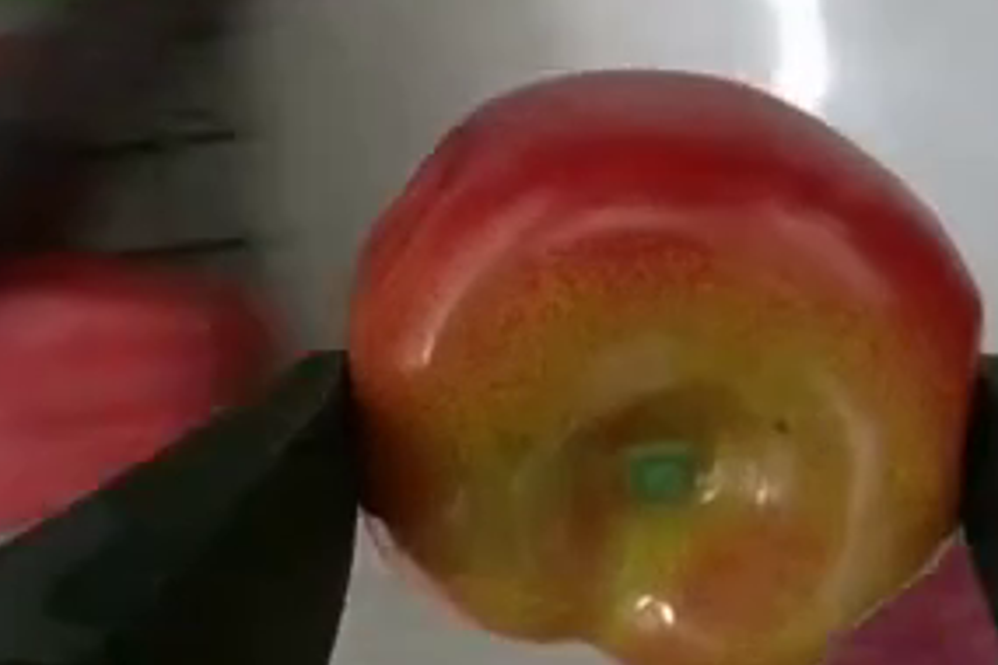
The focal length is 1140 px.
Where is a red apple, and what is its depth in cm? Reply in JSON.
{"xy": [660, 379], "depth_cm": 9.1}
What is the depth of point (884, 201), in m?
0.097
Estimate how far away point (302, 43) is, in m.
0.295
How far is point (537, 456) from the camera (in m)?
0.091
